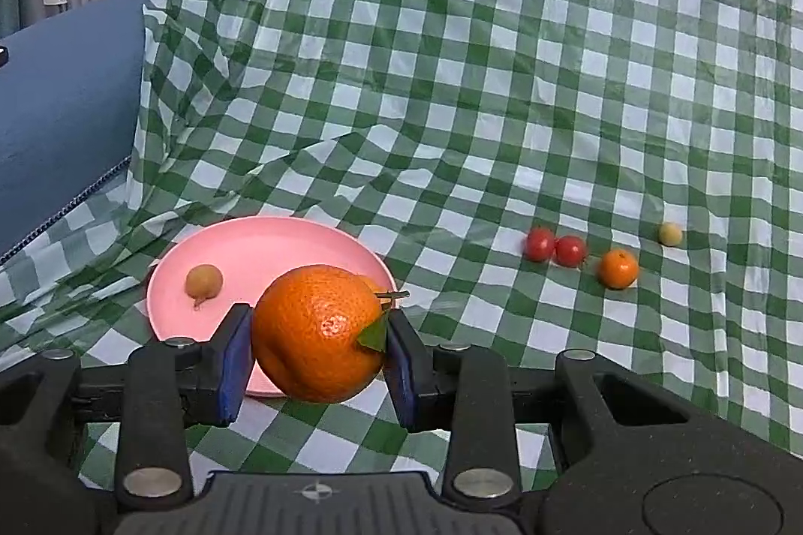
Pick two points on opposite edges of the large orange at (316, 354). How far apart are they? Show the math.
Actual size ≈ 3.4 cm
Opposite edges: (315, 403), (319, 264)
Size in pixels = √((319 - 315)² + (403 - 264)²) = 139 px
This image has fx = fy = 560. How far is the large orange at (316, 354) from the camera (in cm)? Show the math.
Distance from the camera = focal length · actual size / size in pixels = 560 · 3.4 / 139 = 13.7 cm
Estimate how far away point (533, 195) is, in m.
0.602
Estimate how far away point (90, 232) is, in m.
0.475
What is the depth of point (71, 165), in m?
0.498
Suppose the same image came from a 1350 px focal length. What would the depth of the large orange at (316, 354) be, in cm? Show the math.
Distance from the camera = focal length · actual size / size in pixels = 1350 · 3.4 / 139 = 33.0 cm
